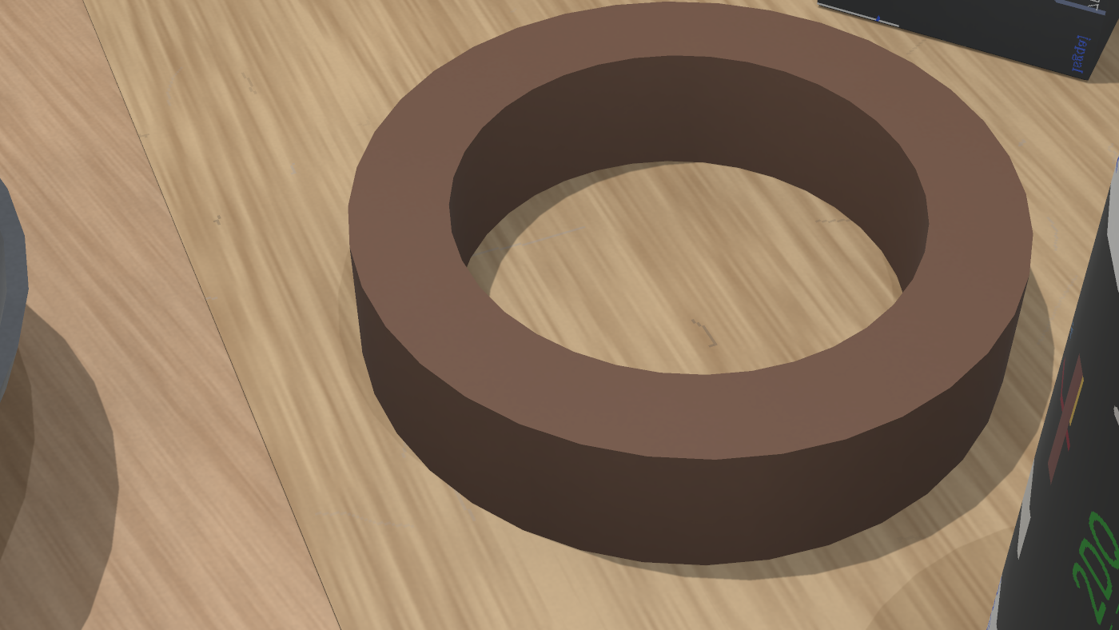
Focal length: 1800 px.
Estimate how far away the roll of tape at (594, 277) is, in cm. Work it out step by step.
Physical size: about 10.2 cm
Endpoints: (352, 266), (1022, 299)
Size in the image = sqrt((1022 - 352)^2 + (299 - 266)^2) = 671 px
Depth = focal length * physical size / size in the image = 1800 * 10.2 / 671 = 27.4 cm
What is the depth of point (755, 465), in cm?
25.1
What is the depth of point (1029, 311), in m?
0.303
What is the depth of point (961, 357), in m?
0.262
